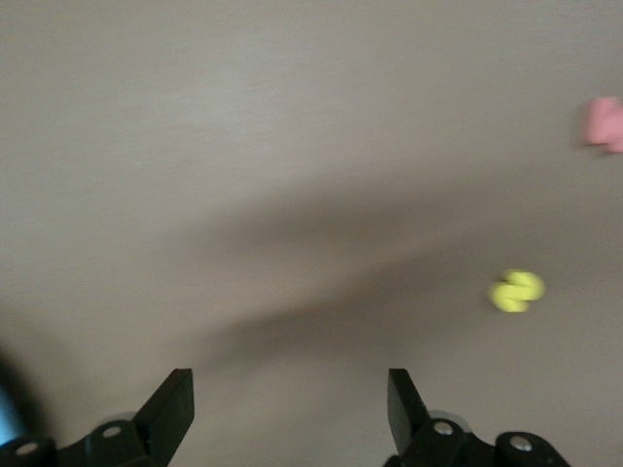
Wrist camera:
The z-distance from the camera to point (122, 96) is 7.8 inches.
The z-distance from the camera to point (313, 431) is 9.6 inches.
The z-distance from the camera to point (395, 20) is 7.8 inches.
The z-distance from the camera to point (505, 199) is 8.7 inches.
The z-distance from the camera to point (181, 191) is 8.3 inches.
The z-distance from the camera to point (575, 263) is 9.1 inches.
